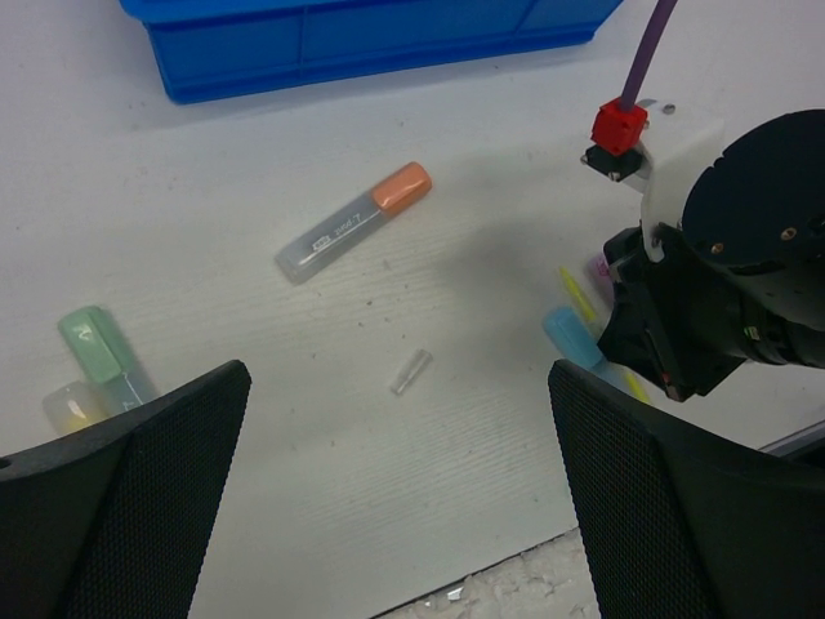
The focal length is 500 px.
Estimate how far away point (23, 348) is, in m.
0.280
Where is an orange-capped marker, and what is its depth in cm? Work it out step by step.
Location: (356, 222)
Opposite edges: (282, 272), (425, 171)
Size in the image = √((425 - 282)² + (272 - 171)²) = 175 px
Real size ≈ 11.7 cm
Distance from the camera = focal length · real size / size in the image = 500 · 11.7 / 175 = 33.4 cm
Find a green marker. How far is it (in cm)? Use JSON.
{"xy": [98, 348], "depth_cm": 27.5}
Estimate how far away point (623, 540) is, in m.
0.099
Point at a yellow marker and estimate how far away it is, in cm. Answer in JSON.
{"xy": [71, 406], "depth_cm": 27.4}
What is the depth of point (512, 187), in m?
0.375
